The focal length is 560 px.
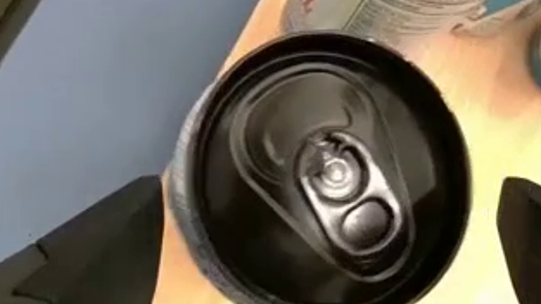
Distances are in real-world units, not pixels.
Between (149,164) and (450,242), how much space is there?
195mm

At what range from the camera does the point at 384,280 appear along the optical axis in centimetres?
10.7

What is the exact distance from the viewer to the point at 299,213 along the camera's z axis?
105 mm

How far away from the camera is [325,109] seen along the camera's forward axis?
11.0 centimetres

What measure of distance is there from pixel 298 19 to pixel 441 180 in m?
0.11

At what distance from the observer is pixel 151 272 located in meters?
0.10

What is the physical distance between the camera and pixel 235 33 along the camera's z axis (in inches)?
11.52

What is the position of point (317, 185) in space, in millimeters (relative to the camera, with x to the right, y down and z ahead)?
(9, 6, 106)

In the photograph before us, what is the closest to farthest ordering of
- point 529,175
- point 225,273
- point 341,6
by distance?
point 225,273 → point 341,6 → point 529,175

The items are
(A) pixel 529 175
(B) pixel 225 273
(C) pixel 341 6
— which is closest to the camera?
(B) pixel 225 273

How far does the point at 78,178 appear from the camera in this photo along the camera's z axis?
278 millimetres

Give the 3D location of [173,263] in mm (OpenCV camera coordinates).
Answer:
(-41, 47, 245)

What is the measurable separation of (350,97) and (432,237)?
3.2 centimetres

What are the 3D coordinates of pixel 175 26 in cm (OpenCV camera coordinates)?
(-5.0, -6.7, 29.5)

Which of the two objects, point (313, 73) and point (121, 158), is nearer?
point (313, 73)

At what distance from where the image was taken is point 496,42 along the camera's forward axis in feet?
0.93

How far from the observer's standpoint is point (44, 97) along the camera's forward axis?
0.935ft

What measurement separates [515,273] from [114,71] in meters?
0.24

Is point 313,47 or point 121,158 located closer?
point 313,47

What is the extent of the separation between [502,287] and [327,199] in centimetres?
19.8

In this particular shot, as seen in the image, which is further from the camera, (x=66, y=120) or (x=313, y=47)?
(x=66, y=120)

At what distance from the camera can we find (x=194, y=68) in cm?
28.9
